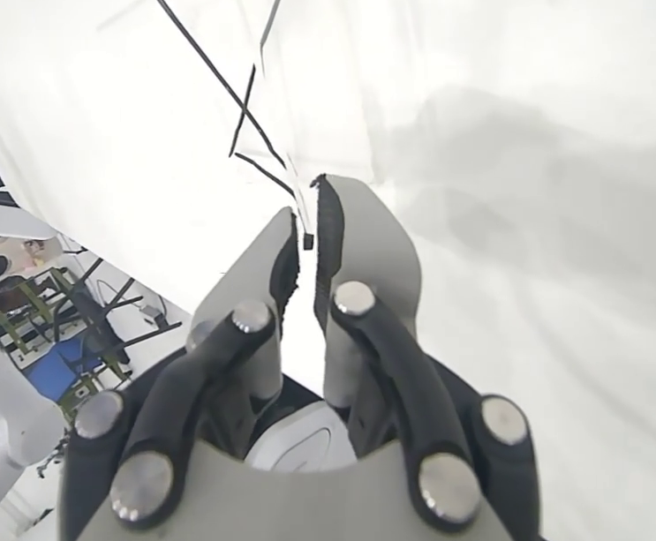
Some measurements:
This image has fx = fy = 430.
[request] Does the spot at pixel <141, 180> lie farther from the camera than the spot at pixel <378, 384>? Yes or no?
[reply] Yes
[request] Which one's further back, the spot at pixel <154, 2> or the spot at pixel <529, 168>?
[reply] spot at pixel <154, 2>
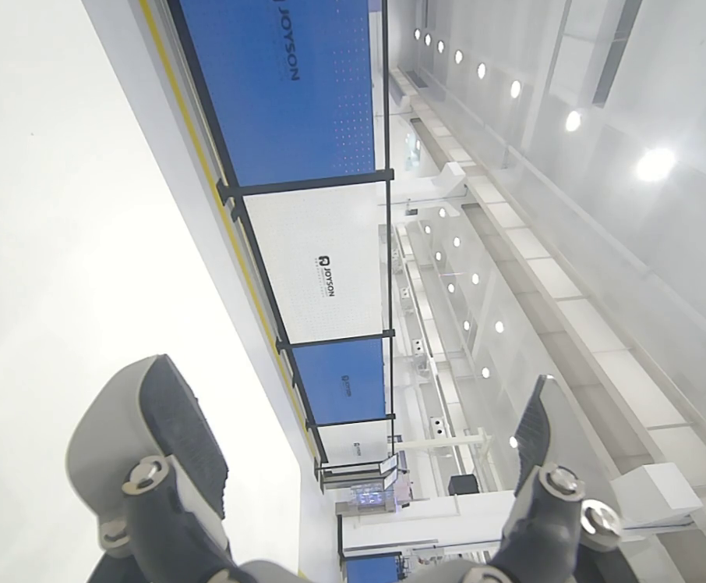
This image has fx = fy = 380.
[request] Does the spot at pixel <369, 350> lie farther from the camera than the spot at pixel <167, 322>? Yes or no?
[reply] Yes
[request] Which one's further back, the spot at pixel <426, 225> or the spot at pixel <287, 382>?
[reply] spot at pixel <426, 225>
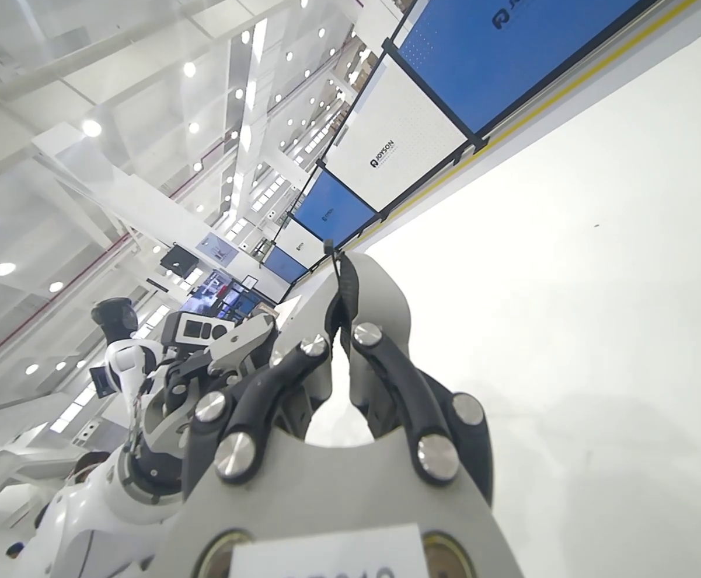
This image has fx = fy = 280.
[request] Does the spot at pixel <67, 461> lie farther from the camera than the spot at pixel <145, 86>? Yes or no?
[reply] Yes
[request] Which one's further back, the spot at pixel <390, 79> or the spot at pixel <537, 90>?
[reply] spot at pixel <390, 79>
